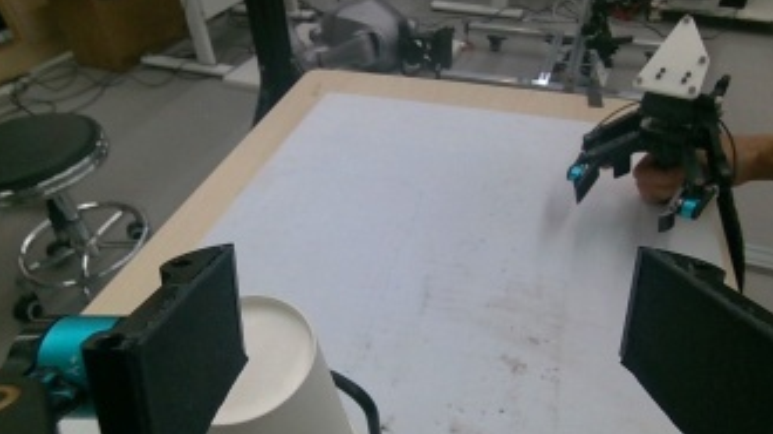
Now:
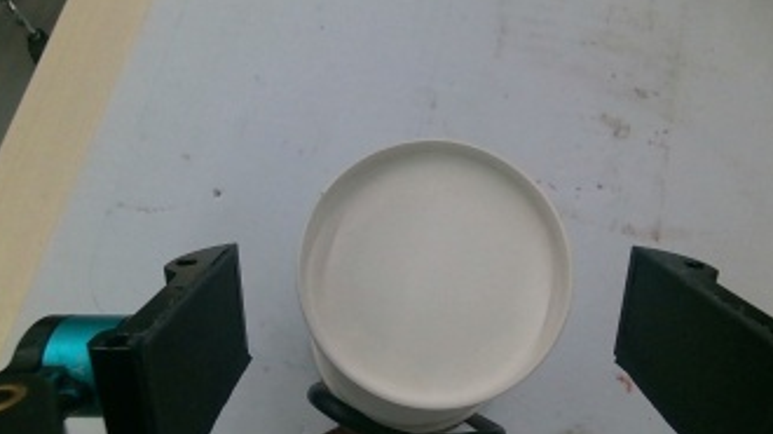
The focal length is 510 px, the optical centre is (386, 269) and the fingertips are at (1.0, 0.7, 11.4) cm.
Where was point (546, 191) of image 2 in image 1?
[454, 413]
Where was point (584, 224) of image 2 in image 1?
out of view
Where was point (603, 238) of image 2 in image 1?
out of view
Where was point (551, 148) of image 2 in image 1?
[460, 380]
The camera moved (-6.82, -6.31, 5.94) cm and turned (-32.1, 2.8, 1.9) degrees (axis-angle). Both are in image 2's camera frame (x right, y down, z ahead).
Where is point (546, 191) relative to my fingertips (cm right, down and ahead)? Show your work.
Match in image 1: (454, 413)
Lens distortion: small
With the camera's turn undone = (454, 413) rotated by (32.1, -2.8, -1.9) degrees = (428, 118)
Parallax in x = 428 − 546 = -118 px
Pixels from centre = 428 − 386 = 42 px
Depth = (focal length × move right − pixels from centre × move ahead) / parallax = (510 × (-6.82) − 42 × 5.94) / (-118) = (-3478.2 − 249.48) / (-118) = -3727.68 / (-118) = 31.6 cm
Right of the camera = (x − centre x) × depth / focal length = (546 − 386) × 31.6 / 510 = 9.9 cm
Down from the camera = (y − centre y) × depth / focal length = (191 − 269) × 31.6 / 510 = -4.8 cm
Offset = (right, down, depth) − fingertips = (9.9, -4.8, 31.6) − (1.0, 0.7, 11.4) = (8.9, -5.5, 20.2) cm
If I closed now, would that point be between the fingertips? no
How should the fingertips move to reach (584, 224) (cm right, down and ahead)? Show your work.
Match in image 1: out of view, so can't triangulate
Depth by eye ≈ 31.3 cm
Right of the camera = (x − centre x) × depth / focal length = (584 − 386) × 31.3 / 510 = 12.2 cm
Down from the camera = (y − centre y) × depth / focal length = (224 − 269) × 31.3 / 510 = -2.8 cm
Offset = (right, down, depth) − fingertips = (12.2, -2.8, 31.3) − (1.0, 0.7, 11.4) = (11.2, -3.5, 19.9) cm
If I closed now, would that point be between the fingertips? no
